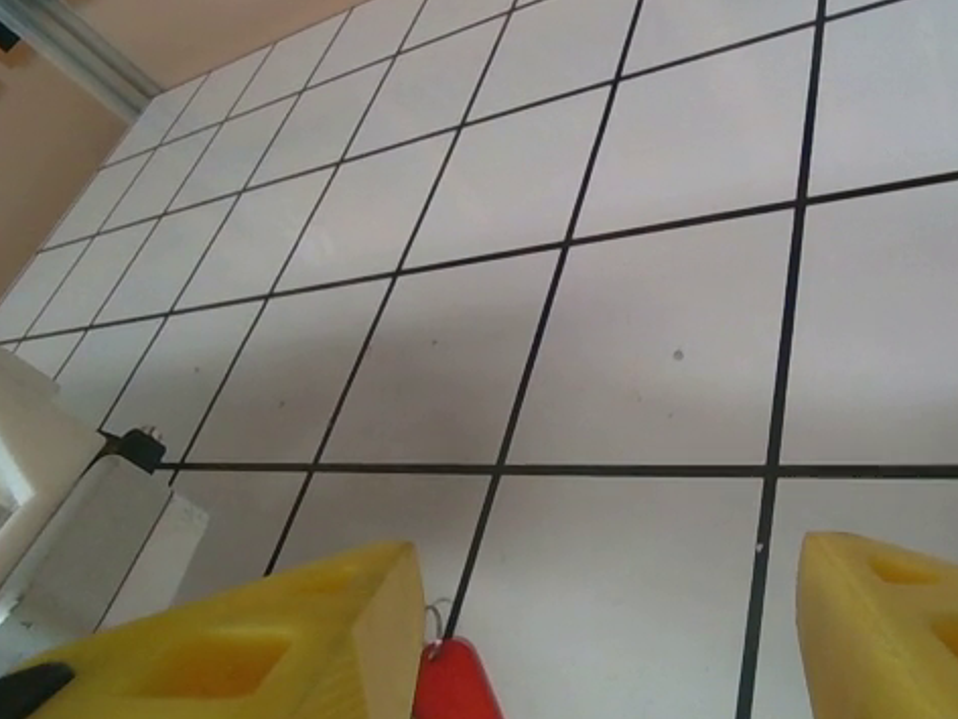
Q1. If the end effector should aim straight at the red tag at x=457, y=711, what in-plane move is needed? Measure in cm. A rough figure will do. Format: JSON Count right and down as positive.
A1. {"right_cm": -4, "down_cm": 14}

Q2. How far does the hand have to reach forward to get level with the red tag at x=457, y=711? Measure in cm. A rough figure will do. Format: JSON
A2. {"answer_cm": 8}

